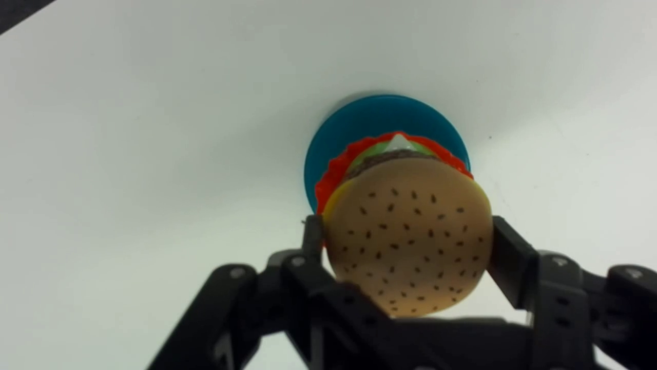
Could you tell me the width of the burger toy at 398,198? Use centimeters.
6.0 centimeters

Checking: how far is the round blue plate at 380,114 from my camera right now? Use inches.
8.6 inches

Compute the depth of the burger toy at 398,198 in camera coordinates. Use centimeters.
13.6 centimeters

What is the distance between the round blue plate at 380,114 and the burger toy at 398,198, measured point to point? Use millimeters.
95 millimeters

